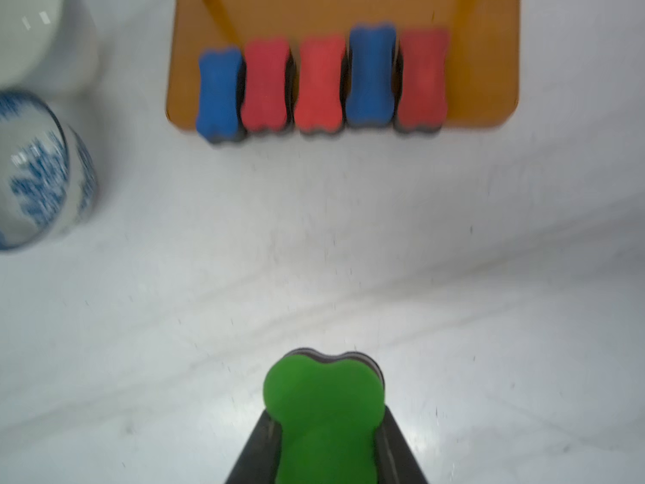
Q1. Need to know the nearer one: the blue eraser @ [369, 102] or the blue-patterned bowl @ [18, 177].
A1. the blue eraser

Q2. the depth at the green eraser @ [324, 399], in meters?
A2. about 0.079 meters

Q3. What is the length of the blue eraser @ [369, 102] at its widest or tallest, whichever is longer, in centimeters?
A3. about 7.1 centimeters

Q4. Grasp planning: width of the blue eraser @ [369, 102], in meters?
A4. about 0.030 meters

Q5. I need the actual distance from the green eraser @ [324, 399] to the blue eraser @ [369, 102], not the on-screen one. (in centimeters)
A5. about 20.3 centimeters

